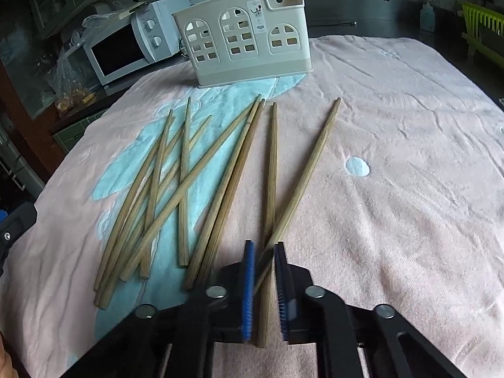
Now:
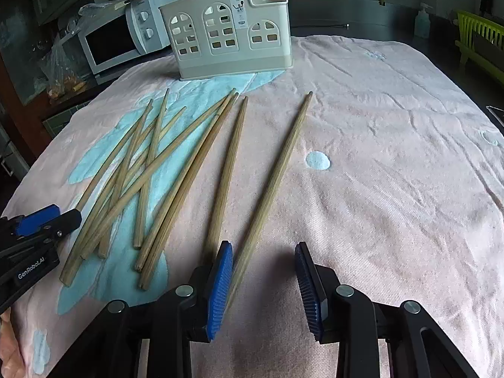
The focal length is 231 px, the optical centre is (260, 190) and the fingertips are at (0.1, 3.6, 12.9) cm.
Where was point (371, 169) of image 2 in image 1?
[408, 173]
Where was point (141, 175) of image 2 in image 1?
[177, 190]
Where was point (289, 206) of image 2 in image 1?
[338, 214]
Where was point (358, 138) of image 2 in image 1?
[392, 142]
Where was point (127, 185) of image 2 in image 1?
[161, 200]
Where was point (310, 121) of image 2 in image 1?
[344, 126]
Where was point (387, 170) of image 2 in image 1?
[422, 172]
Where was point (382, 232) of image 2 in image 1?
[425, 234]
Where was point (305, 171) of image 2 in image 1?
[347, 178]
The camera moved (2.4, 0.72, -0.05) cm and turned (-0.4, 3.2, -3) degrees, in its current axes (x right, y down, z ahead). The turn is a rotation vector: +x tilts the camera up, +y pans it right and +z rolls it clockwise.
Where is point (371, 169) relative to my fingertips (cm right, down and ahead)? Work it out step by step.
Match in image 1: (408, 173)
Lens distortion: too large to triangulate
Estimated depth ≈ 16.3 cm
Right of the camera ≈ 8.5 cm
Down from the camera ≈ -1.6 cm
Offset = (right, down, depth) − fingertips = (8.5, -1.6, 16.3) − (0.1, 3.6, 12.9) = (8.4, -5.2, 3.4) cm
Between the fingers? no
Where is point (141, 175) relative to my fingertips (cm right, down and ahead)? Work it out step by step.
Match in image 1: (177, 190)
Lens distortion: too large to triangulate
Estimated depth ≈ 18.6 cm
Right of the camera ≈ -10.6 cm
Down from the camera ≈ -1.3 cm
Offset = (right, down, depth) − fingertips = (-10.6, -1.3, 18.6) − (0.1, 3.6, 12.9) = (-10.7, -4.9, 5.7) cm
Between the fingers? no
